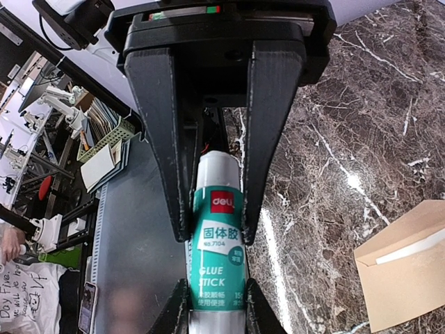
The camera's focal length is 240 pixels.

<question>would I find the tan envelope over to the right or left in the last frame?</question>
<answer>right</answer>
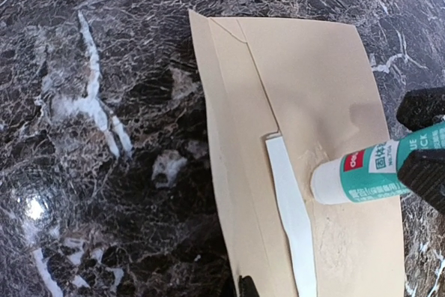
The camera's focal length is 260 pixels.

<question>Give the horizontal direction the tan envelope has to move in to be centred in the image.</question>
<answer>left</answer>
